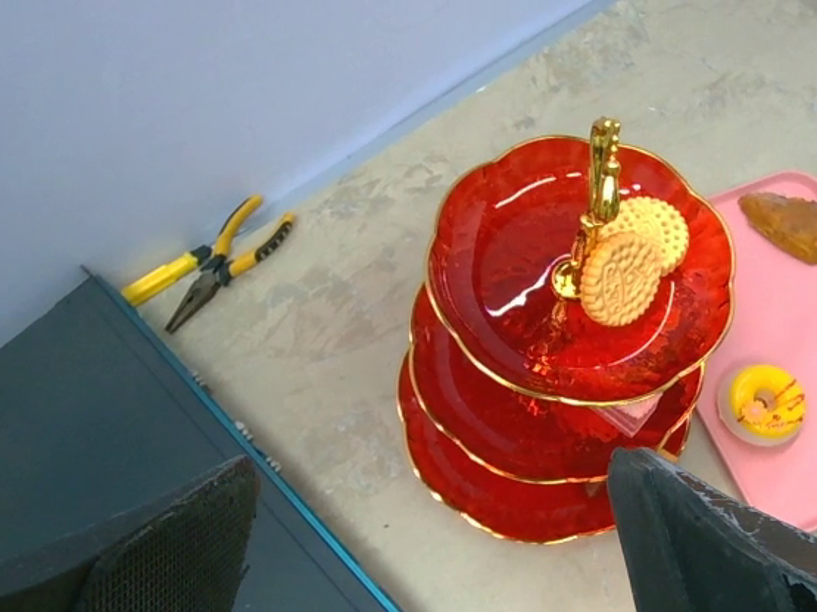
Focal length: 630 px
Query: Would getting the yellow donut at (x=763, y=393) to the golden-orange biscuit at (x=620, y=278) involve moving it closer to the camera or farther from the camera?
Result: Closer.
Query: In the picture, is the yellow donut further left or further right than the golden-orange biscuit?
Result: Right.
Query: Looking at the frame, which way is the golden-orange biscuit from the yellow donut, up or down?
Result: Up.
